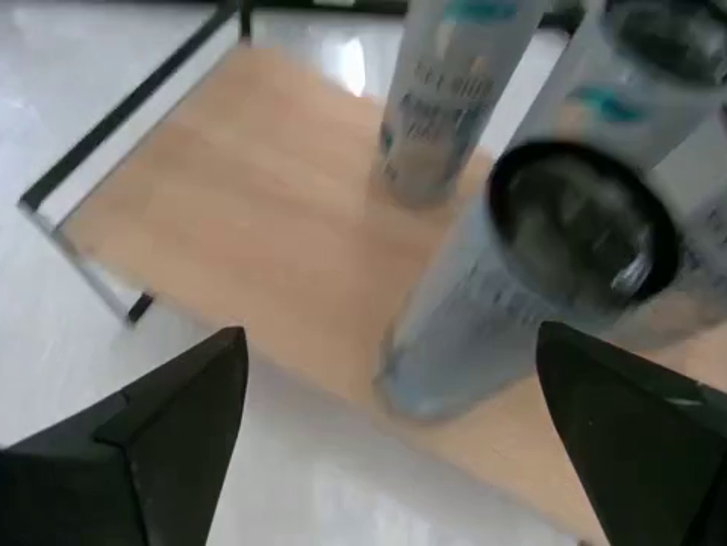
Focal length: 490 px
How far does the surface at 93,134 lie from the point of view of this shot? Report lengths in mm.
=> 265mm
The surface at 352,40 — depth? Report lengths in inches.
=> 23.0in
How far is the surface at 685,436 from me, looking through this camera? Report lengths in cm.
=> 6.7cm
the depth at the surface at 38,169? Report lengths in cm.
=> 45.7cm
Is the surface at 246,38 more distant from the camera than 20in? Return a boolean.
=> false
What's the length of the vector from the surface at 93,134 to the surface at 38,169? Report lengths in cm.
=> 25.3cm
